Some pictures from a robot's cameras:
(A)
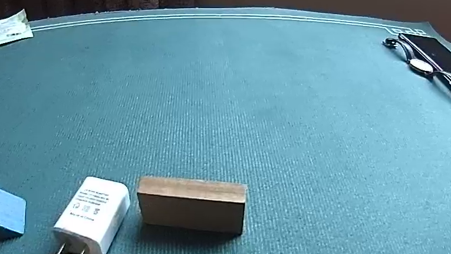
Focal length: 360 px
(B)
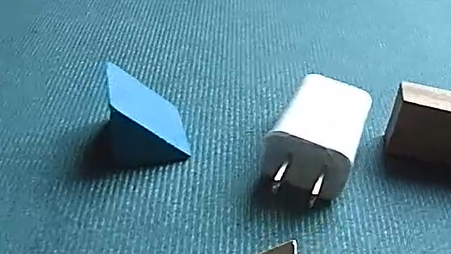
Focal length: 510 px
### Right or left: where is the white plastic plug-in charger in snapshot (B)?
right

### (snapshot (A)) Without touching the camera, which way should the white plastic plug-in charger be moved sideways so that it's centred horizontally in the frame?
right

